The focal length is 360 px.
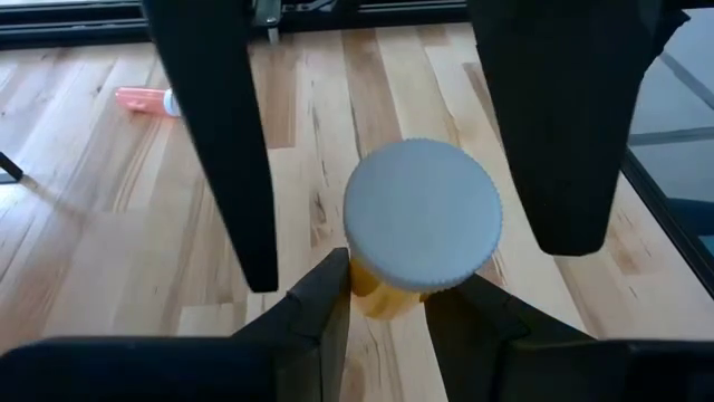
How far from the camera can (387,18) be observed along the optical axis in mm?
449

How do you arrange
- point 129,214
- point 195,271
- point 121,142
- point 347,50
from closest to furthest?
point 195,271 → point 129,214 → point 121,142 → point 347,50

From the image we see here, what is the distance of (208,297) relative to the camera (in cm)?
24.7

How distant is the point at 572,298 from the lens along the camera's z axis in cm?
24.3

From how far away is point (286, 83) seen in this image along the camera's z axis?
38.9cm

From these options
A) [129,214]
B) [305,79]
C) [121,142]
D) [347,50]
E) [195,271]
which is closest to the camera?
[195,271]

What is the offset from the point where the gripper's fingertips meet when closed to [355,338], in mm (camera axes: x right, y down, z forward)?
(-13, 66, 119)

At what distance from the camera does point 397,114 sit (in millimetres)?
356

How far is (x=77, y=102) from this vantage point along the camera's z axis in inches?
14.73

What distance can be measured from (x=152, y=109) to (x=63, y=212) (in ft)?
0.411

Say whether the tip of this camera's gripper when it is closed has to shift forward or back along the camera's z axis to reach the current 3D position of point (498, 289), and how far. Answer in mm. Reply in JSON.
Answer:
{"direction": "back", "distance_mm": 32}

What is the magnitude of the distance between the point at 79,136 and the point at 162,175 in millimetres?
109

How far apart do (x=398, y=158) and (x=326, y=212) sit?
22.2 cm

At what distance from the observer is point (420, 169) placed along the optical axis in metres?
0.067

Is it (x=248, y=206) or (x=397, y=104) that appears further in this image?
(x=397, y=104)

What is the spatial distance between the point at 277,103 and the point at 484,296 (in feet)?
1.104

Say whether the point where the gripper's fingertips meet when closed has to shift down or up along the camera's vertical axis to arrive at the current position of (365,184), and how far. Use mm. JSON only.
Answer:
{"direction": "up", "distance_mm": 23}

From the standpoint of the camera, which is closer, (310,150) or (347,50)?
(310,150)

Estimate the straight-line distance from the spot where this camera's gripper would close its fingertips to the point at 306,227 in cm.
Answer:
17.8

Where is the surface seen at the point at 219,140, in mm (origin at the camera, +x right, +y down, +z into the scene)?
(-25, -12, 65)

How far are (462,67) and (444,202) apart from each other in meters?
0.383

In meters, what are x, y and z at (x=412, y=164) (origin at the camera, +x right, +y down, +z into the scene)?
(0.010, -0.007, 0.068)

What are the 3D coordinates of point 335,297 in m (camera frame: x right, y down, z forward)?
(-0.005, 0.019, 0.073)

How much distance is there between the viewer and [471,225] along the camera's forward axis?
6.3cm

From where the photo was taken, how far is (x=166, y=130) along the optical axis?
13.66 inches

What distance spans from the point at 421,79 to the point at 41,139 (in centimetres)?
38.0

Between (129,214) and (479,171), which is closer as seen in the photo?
(479,171)
